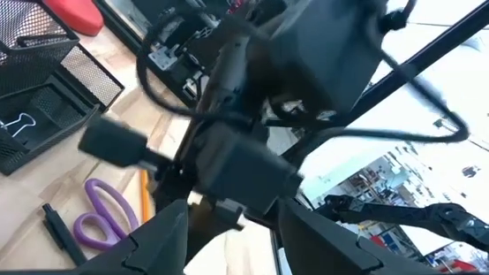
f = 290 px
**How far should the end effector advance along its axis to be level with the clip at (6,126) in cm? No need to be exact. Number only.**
17

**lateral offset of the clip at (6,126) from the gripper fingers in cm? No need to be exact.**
20 to the left

